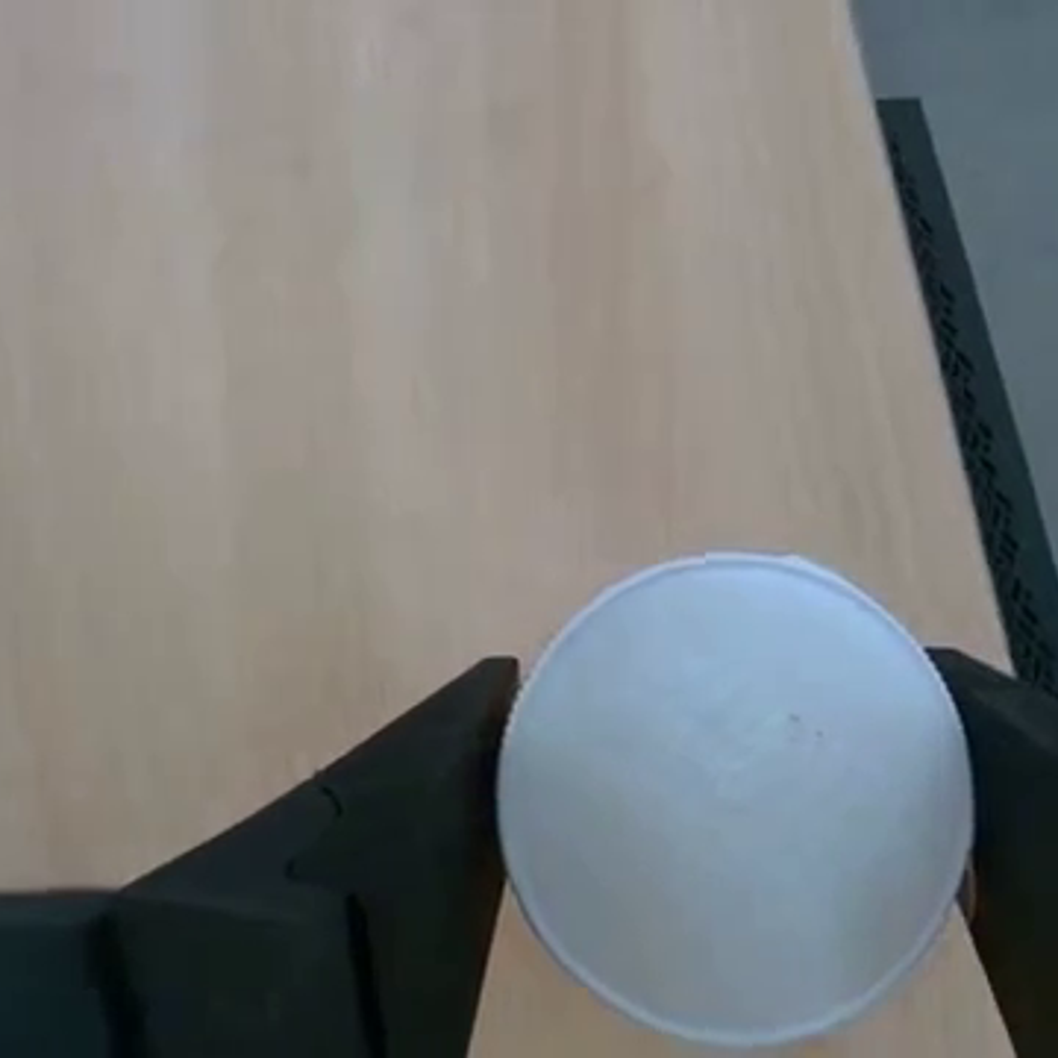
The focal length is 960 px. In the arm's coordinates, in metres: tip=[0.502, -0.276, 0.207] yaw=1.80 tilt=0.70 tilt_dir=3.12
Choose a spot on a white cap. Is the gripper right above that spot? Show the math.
White cap: at (736, 800)
Going straight down, the gripper lands at: (719, 699)
Offset right in the image ≈ -0.004 m
Offset up in the image ≈ -0.012 m
Image right, in the arm's axes = (cos(yaw), sin(yaw)) = (cos(1.80), sin(1.80)) = (-0.227, 0.974)
Image up, in the arm's axes = (-sin(yaw), cos(yaw)) = (-0.974, -0.227)
Move = offset right * image right + offset up * image up = -0.004 * (-0.227, 0.974) + (-0.012) * (-0.974, -0.227) = (0.013, -0.001) m
Goal = tip + move = (0.502, -0.276) + (0.013, -0.001) = (0.515, -0.277) m
Length of the move = sqrt(0.013^2 + (-0.001)^2) = 0.013 m
Lined up (within 0.02 m)? 0.013 < 0.02, so yes
